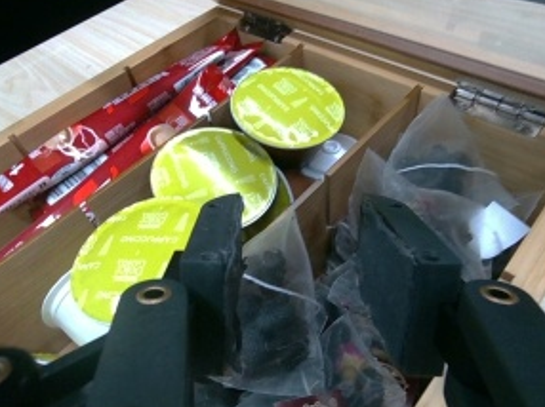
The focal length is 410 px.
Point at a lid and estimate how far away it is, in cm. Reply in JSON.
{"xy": [212, 164], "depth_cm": 17.6}
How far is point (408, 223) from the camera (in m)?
0.085
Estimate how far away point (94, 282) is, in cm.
13.5
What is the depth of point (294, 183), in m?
0.199
